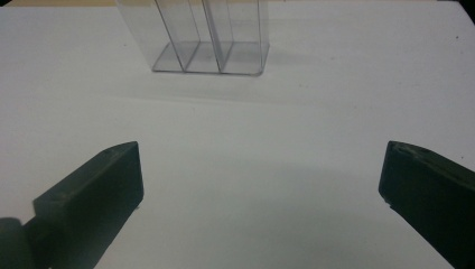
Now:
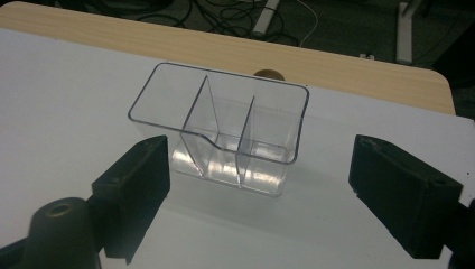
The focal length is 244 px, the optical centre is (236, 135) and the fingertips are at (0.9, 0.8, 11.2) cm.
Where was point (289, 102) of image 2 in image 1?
out of view
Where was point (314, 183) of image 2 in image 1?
[294, 62]
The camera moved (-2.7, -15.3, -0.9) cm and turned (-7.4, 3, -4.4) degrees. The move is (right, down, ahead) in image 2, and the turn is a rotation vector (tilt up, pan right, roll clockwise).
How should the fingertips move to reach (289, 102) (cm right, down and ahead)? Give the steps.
Same point in image 1: out of view, so can't triangulate
Depth by eye ≈ 21.5 cm
Right of the camera = (x − centre x) × depth / focal length = (289 − 236) × 21.5 / 244 = 4.7 cm
Down from the camera = (y − centre y) × depth / focal length = (102 − 135) × 21.5 / 244 = -2.9 cm
From the fingertips = (right, down, depth) − fingertips = (4.7, -2.9, 21.5) − (0.9, 0.8, 11.2) = (3.8, -3.7, 10.3) cm
Between the fingers? no
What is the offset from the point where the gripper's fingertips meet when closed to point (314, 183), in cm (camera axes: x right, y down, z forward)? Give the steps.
Same point in image 1: (294, 62)
Lens distortion: small
With the camera's turn undone = (294, 62) rotated by (7.4, -3, 4.4) degrees = (290, 32)
Disparity in y = 32 − 183 = -151 px
Pixels from centre = 32 − 135 = -103 px
Depth = (focal length × move down − pixels from centre × move ahead) / disparity = (244 × (-15.3) − (-103) × (-0.9)) / (-151) = (-3733.2 − 92.7) / (-151) = -3825.9 / (-151) = 25.3 cm
Right of the camera = (x − centre x) × depth / focal length = (314 − 236) × 25.3 / 244 = 8.1 cm
Down from the camera = (y − centre y) × depth / focal length = (183 − 135) × 25.3 / 244 = 5.0 cm
From the fingertips = (right, down, depth) − fingertips = (8.1, 5.0, 25.3) − (0.9, 0.8, 11.2) = (7.2, 4.2, 14.1) cm
Between the fingers? no
